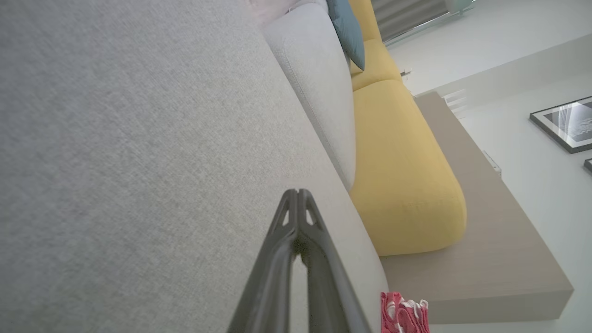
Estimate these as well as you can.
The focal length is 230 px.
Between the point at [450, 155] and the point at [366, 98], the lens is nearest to the point at [450, 155].
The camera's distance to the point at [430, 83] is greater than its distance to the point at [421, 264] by 95.4 cm.
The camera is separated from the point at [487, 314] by 78.6 cm.
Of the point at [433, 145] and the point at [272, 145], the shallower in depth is the point at [272, 145].
